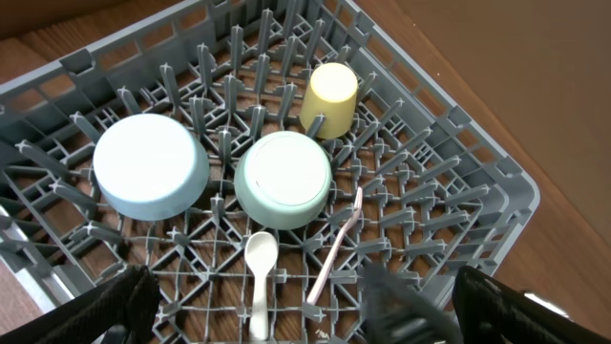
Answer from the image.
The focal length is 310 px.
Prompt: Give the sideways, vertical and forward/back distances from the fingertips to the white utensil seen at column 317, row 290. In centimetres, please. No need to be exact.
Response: 1 cm to the right, 22 cm down, 20 cm forward

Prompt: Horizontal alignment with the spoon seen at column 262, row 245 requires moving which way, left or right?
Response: Left

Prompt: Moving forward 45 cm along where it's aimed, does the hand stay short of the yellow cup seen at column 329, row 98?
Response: No

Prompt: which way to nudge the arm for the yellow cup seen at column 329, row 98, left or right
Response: Right

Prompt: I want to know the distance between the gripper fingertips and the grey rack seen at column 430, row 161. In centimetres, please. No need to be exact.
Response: 44 cm

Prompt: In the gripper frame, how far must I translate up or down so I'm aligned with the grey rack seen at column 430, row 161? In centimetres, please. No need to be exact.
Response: 13 cm down

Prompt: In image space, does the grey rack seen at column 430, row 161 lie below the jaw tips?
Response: No

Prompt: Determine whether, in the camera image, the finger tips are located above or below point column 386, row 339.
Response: Above

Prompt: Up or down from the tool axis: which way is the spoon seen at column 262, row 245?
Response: Down

